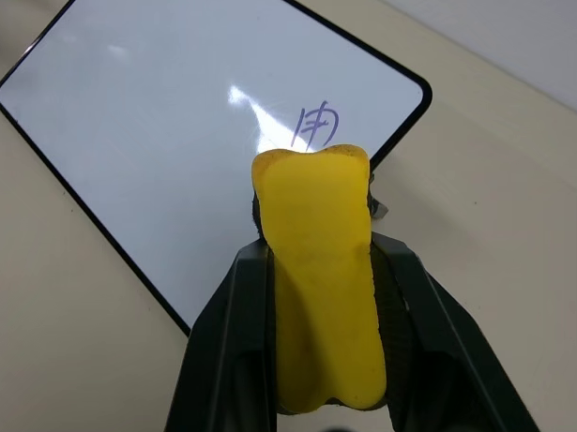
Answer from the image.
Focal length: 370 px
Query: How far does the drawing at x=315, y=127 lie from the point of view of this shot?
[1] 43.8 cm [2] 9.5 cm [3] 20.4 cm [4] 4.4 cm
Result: [3]
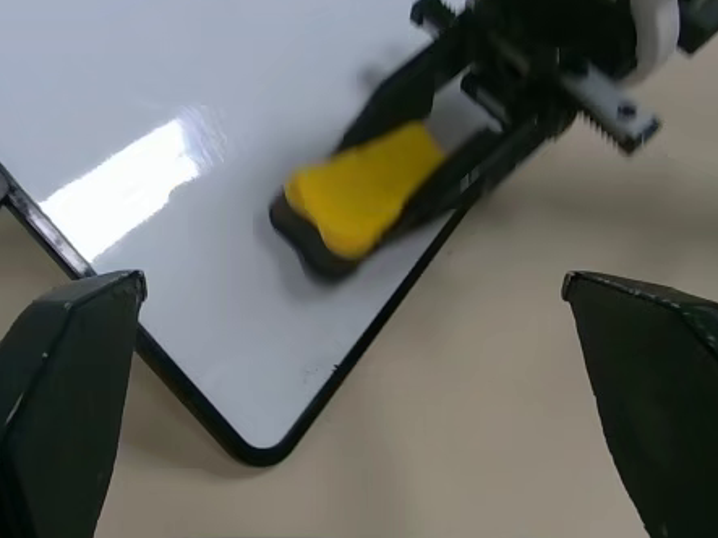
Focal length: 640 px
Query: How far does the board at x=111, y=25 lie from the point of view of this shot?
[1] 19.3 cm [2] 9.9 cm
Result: [1]
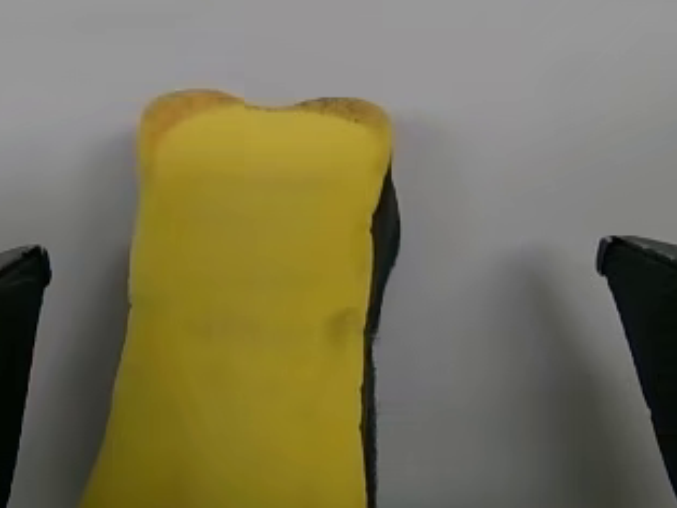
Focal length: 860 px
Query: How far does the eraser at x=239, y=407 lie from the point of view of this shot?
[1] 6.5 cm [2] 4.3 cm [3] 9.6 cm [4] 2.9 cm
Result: [3]
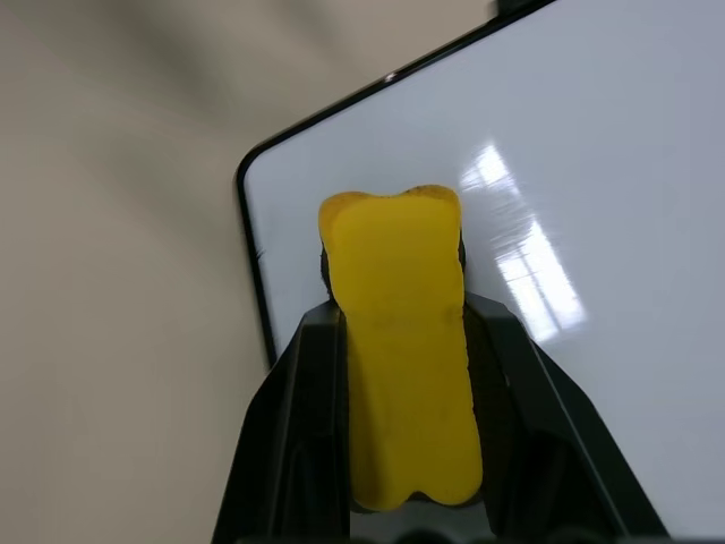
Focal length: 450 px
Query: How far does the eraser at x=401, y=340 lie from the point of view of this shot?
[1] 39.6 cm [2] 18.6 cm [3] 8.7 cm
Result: [3]
